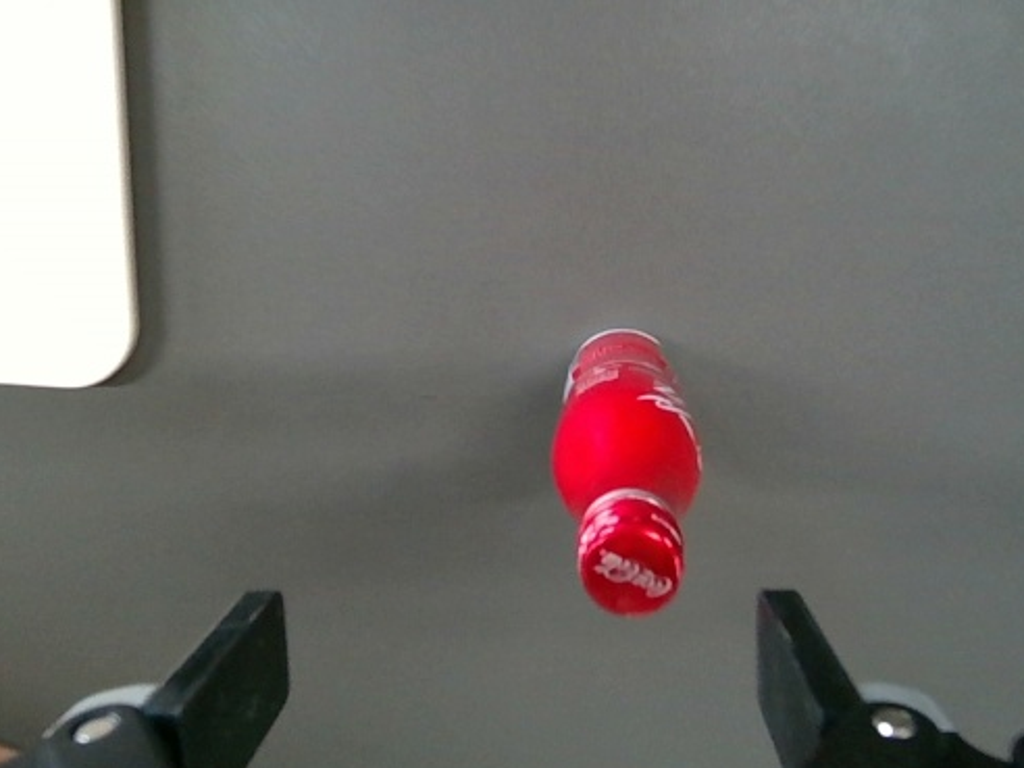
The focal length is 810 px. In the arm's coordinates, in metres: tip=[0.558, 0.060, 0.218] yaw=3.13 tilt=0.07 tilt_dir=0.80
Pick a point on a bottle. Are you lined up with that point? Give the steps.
Bottle: pixel (621, 454)
Going straight down, the gripper lands at: (563, 369)
Gap right in the image ≈ 0.023 m
Gap up in the image ≈ 0.006 m (measured in the arm's xy plane; from this camera angle, the point appears below the landing spot)
Image right, in the arm's axes = (cos(yaw), sin(yaw)) = (cos(3.13), sin(3.13)) = (-1.000, 0.012)
Image up, in the arm's axes = (-sin(yaw), cos(yaw)) = (-0.012, -1.000)
Move = gap right × image right + gap up × image up = 0.023 × (-1.000, 0.012) + 0.006 × (-0.012, -1.000) = (-0.023, -0.006) m
Goal = tip + move = (0.558, 0.060) + (-0.023, -0.006) = (0.535, 0.054) m
Distance to move = √((-0.023)² + (-0.006)²) = 0.024 m
Lined up (within 0.02 m)? 0.024 ≥ 0.02, so no
